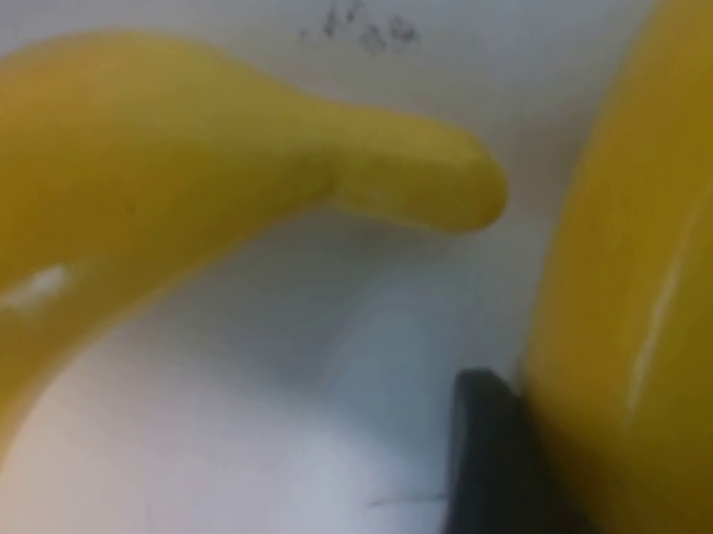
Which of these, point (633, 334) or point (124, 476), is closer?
point (633, 334)

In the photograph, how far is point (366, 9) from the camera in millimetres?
129

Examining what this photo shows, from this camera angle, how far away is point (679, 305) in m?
0.092

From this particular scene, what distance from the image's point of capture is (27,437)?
135 mm

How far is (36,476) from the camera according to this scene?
0.135 meters

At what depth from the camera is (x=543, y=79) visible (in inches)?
5.14

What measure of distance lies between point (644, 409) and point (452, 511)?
25mm

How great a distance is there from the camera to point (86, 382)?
0.438ft

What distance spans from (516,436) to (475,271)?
0.040m

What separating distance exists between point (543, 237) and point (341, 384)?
3.9 cm

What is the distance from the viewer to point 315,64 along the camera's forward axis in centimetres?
13.0

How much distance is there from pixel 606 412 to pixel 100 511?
8.4 cm

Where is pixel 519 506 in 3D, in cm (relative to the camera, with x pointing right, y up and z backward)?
(1.6, -2.4, -8.4)

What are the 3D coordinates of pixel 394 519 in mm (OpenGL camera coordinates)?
(6, -42, -139)

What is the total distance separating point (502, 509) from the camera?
0.084 m

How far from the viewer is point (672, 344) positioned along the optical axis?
0.093 meters

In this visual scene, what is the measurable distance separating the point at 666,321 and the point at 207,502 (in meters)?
0.080

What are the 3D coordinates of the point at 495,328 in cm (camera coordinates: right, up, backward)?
(2.2, -1.0, -13.5)

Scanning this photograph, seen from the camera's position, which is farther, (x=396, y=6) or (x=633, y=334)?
(x=396, y=6)

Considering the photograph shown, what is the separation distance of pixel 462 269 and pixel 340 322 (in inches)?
0.83
